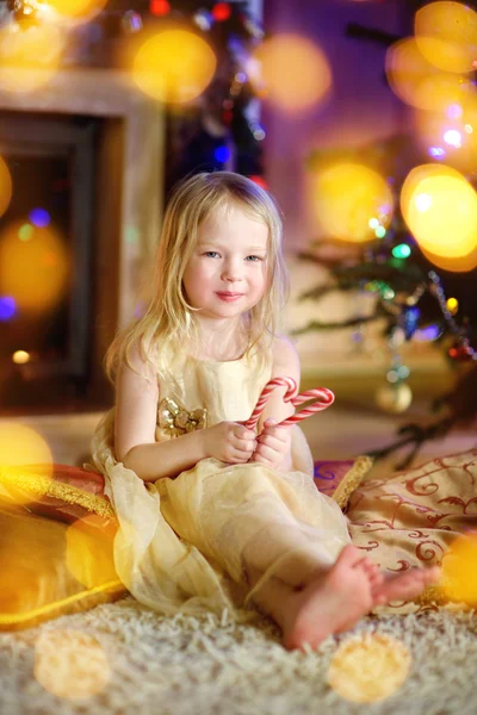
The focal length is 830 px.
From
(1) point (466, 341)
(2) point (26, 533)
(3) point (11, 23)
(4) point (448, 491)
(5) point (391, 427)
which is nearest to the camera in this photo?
(2) point (26, 533)

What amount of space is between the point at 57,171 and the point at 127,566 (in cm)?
192

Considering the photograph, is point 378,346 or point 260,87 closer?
point 260,87

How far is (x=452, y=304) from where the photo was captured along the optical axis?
2111 mm

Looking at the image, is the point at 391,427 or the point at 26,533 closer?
the point at 26,533

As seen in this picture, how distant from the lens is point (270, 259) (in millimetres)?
1558

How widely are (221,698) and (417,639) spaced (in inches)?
13.8

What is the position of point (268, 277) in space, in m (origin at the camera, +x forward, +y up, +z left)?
(1.58, 0.15, -0.06)

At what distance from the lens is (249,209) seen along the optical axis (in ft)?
4.89

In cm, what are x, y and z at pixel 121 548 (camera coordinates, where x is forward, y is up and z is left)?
(133, -31, 19)

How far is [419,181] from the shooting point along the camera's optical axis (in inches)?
85.7

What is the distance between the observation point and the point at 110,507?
1.43 m

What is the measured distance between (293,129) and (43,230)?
1.24 m

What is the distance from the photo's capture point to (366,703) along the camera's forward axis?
104 centimetres

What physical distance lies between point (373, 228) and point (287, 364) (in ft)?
2.82

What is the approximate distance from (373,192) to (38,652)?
166 centimetres

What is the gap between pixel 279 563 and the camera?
1.19 metres

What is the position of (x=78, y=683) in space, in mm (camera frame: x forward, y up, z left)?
(1062, -419, 206)

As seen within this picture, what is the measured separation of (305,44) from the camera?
11.5 feet

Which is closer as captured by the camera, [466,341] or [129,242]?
[466,341]

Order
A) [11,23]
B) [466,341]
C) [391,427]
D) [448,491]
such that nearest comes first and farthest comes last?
[448,491], [466,341], [11,23], [391,427]

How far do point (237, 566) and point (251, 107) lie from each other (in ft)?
6.88

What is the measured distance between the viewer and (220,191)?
1.49 meters
